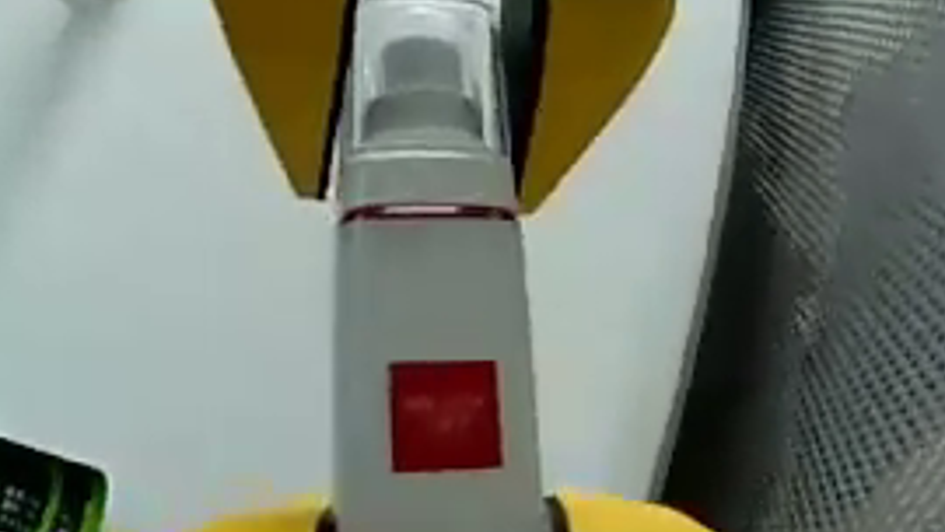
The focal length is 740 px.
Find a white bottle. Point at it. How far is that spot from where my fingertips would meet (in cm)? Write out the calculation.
Where the fingertips would meet: pixel (426, 450), depth: about 12.4 cm
White bottle: pixel (439, 481), depth: about 9.0 cm
Forward = object depth - fingertip depth = 9.0 - 12.4 = -3.4 cm
Right of the fingertips: about 0.2 cm
Down from the fingertips: about -0.9 cm
Straight-line distance = sqrt(forward^2 + right^2 + down^2) = sqrt((-3.4)^2 + 0.2^2 + (-0.9)^2) = 3.5 cm
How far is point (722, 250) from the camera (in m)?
0.183
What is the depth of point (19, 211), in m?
0.310
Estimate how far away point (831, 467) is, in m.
0.139
